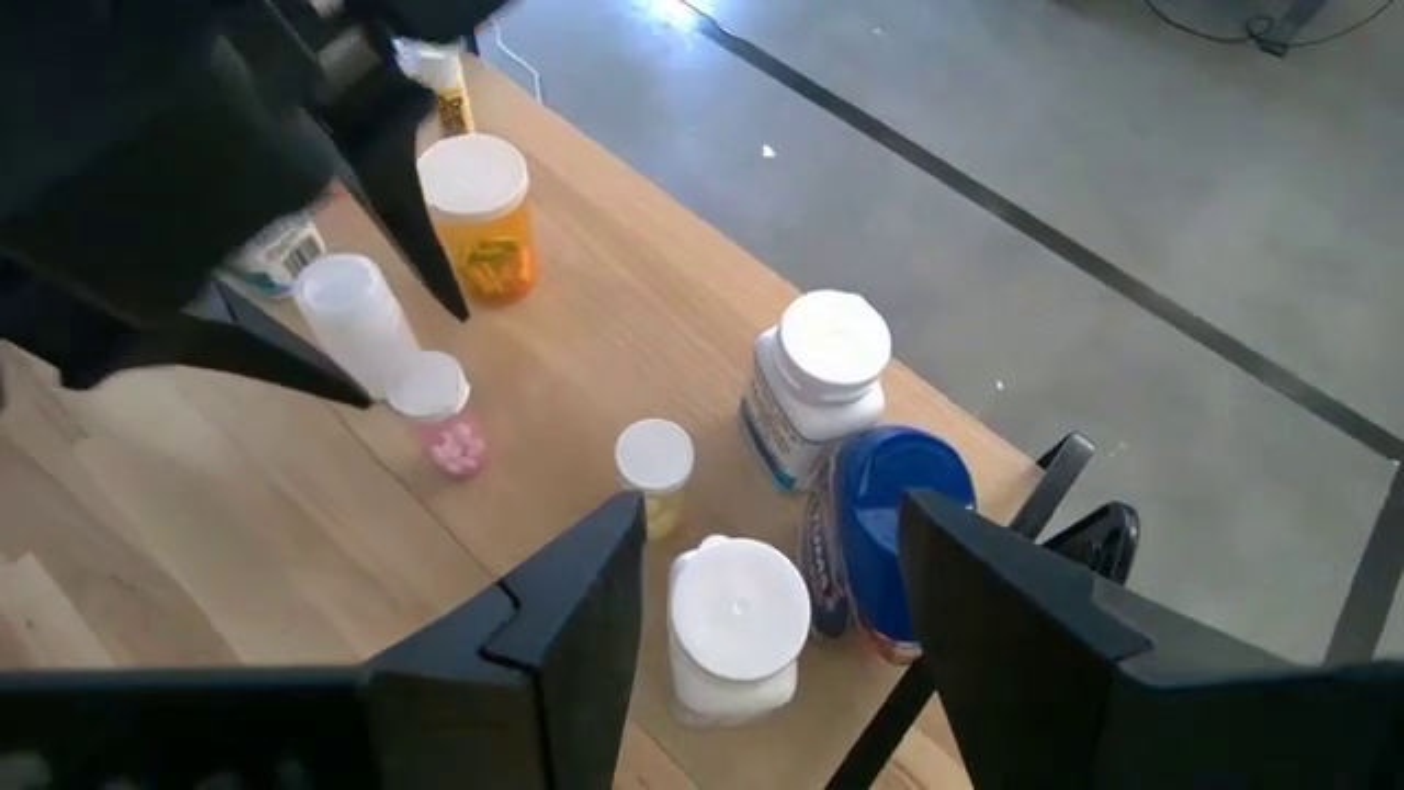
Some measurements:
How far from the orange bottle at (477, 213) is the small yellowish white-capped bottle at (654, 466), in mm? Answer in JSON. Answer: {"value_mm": 129}
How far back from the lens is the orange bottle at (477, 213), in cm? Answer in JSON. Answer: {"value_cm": 28.2}
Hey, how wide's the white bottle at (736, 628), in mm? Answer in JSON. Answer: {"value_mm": 39}
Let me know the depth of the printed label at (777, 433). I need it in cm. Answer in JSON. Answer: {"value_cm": 26.9}
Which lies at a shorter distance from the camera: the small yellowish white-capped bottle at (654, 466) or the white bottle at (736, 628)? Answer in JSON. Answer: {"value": "white bottle"}
